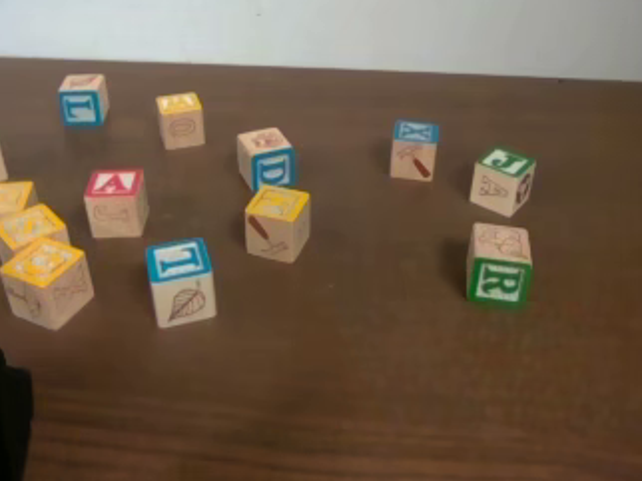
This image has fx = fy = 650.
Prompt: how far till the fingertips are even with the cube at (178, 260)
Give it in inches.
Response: 8 inches.

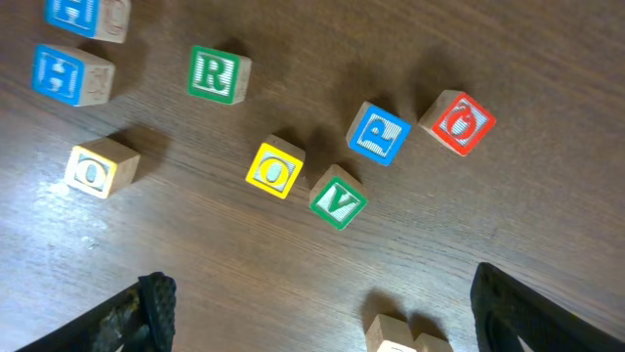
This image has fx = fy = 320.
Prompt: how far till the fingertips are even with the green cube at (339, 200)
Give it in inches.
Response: 5 inches.

